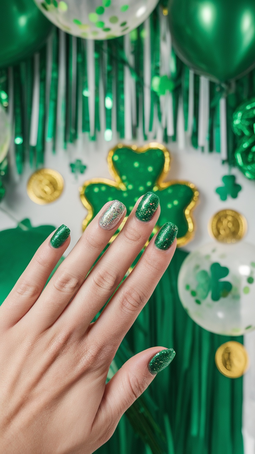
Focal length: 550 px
**Question:** Estimate the camera's range to the spot at x=8, y=26.
**Answer:** About 528 millimetres.

**Question:** Estimate the camera's range to the spot at x=19, y=239.
**Answer:** About 530 millimetres.

**Question:** how far away is the gold foil coin at x=231, y=359 from the camera in this shot
**Answer:** About 571 millimetres.

**Question:** Is the spot at x=205, y=208 in excess of 300 millimetres from the lens? Write 1 for yes and 0 for no.
**Answer:** 1

**Question:** How far into the scene is the spot at x=43, y=176, counting from the camera?
**Answer:** About 613 millimetres.

**Question:** If you measured straight from the spot at x=43, y=176 to the spot at x=8, y=26 with a ruler, what would you get?
**Answer:** About 162 millimetres.

